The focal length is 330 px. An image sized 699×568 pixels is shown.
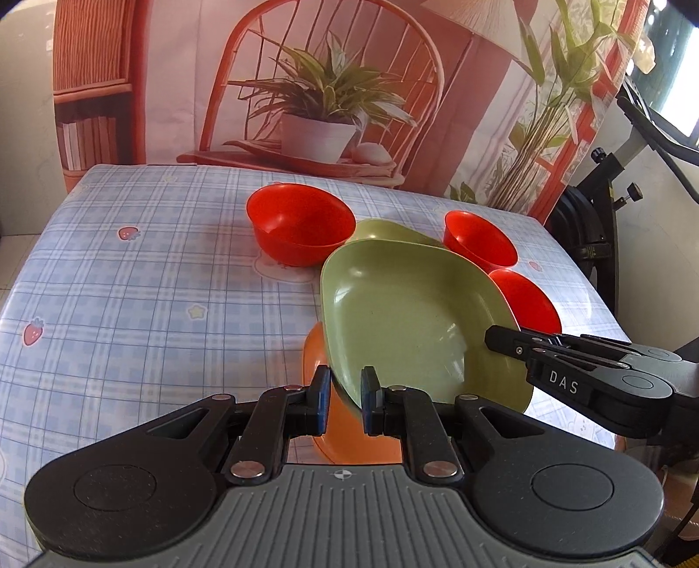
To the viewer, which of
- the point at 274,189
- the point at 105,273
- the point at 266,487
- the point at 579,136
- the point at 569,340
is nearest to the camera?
the point at 266,487

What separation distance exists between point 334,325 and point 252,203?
0.20m

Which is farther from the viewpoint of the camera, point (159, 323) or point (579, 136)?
point (579, 136)

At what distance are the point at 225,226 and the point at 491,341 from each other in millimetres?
310

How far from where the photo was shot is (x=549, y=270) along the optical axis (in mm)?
521

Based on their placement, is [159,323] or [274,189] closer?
[159,323]

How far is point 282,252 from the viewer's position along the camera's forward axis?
1.039ft

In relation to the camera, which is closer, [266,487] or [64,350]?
[266,487]

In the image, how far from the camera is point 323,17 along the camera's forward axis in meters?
0.38

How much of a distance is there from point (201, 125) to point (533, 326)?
0.61 metres

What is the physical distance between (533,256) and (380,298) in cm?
46.4

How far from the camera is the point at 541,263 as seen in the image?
52.7 cm

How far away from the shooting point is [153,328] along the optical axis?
25.3 cm

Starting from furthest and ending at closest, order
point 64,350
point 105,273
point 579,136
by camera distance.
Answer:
point 579,136
point 105,273
point 64,350

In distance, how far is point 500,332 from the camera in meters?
0.20

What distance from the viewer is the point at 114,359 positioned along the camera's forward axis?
0.724 ft

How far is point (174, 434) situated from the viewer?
0.236 feet

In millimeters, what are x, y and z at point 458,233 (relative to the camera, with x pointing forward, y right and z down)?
(455, 169, -91)

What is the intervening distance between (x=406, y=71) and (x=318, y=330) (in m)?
0.50

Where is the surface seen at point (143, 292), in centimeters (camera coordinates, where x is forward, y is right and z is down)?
(27.3, -19.1, -0.3)

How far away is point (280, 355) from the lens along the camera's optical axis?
0.28 metres

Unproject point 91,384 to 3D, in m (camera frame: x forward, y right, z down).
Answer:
(0.199, -0.203, 0.072)

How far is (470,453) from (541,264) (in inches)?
22.37
